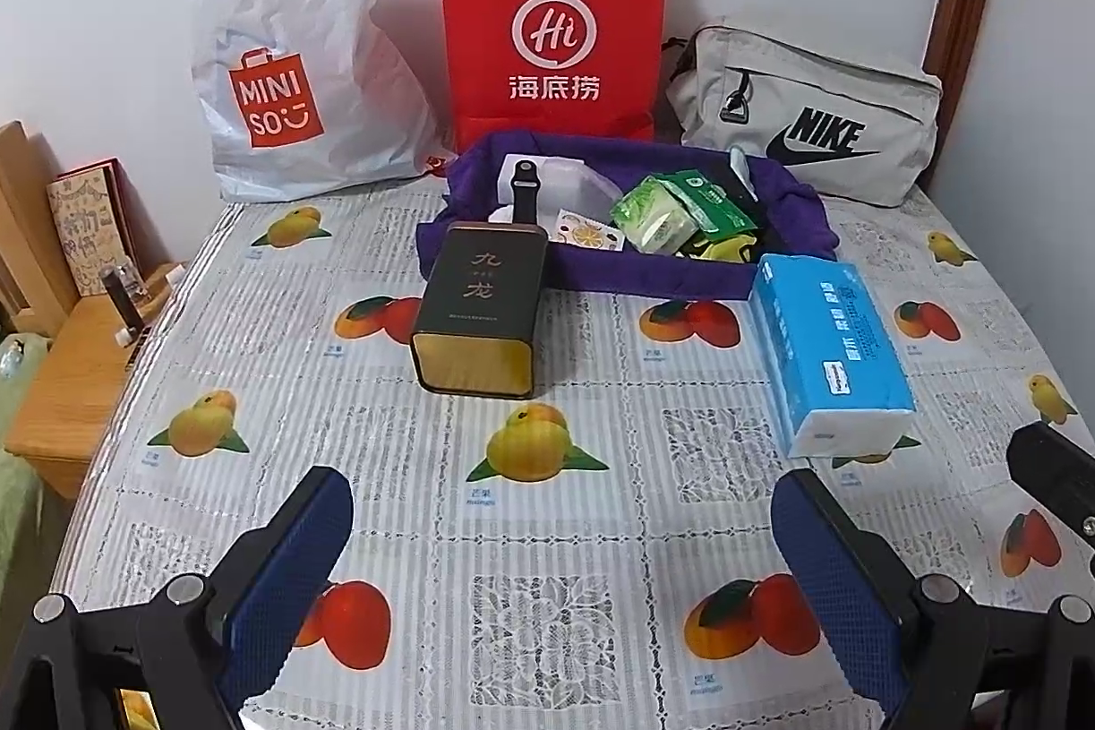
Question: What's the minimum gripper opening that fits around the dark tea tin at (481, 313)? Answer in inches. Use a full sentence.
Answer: A grasp on the dark tea tin at (481, 313) requires a jaw opening of about 3.1 inches.

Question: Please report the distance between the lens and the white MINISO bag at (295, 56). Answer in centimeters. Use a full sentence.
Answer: The distance from the camera to the white MINISO bag at (295, 56) is 41.3 centimeters.

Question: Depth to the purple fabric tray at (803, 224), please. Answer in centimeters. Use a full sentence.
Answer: Relative to the camera, the purple fabric tray at (803, 224) sits at a depth of 49.4 centimeters.

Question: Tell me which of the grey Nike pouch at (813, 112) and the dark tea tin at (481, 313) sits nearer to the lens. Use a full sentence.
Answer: Of the grey Nike pouch at (813, 112) and the dark tea tin at (481, 313), the camera is closer to the dark tea tin.

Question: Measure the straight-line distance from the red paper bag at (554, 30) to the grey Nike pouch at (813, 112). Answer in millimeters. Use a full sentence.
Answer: The actual distance between the red paper bag at (554, 30) and the grey Nike pouch at (813, 112) is close to 302 millimeters.

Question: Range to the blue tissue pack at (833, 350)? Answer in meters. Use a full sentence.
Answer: Relative to the camera, the blue tissue pack at (833, 350) sits at a depth of 0.342 meters.

